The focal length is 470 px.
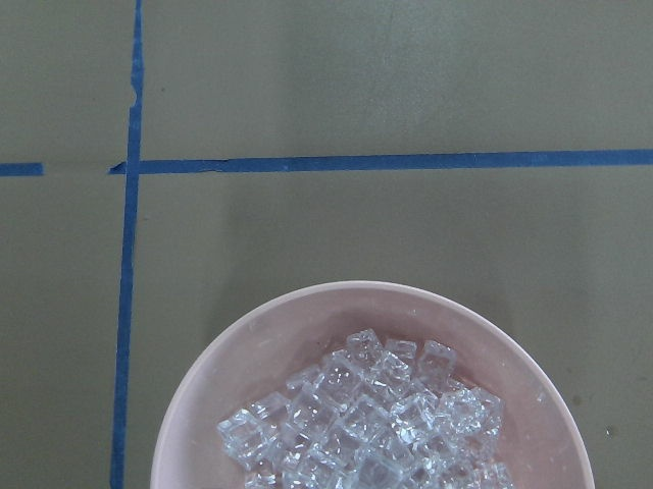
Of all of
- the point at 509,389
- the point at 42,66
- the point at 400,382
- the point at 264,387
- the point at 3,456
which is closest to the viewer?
the point at 509,389

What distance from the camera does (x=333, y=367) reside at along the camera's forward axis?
0.279 meters

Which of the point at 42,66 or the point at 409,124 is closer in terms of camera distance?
the point at 409,124

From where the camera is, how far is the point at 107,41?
0.359m

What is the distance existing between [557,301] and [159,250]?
0.900 ft

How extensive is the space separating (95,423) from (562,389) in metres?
0.320

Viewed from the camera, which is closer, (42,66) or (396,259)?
(396,259)

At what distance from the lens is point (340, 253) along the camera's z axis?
0.325 meters

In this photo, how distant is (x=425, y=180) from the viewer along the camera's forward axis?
0.321 meters

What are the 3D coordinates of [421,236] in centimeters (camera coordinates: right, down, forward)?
(6.4, -0.4, 31.9)

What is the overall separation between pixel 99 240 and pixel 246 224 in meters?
0.111

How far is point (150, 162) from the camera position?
0.347 m

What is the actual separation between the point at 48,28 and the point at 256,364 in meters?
0.310

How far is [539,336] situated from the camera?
0.305 metres

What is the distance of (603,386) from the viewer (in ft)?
0.977

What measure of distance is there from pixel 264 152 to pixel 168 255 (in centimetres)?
10.1

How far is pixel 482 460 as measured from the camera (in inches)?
10.36

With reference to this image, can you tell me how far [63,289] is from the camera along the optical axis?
0.347 meters

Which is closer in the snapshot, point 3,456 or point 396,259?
point 396,259

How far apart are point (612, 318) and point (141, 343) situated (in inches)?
12.51

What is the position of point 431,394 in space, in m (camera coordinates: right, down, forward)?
(0.059, 0.087, 0.270)

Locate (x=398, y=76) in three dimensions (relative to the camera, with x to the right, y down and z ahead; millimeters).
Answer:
(49, -116, 329)

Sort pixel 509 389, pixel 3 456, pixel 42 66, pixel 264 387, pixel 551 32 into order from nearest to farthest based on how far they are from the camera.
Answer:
1. pixel 509 389
2. pixel 264 387
3. pixel 551 32
4. pixel 3 456
5. pixel 42 66
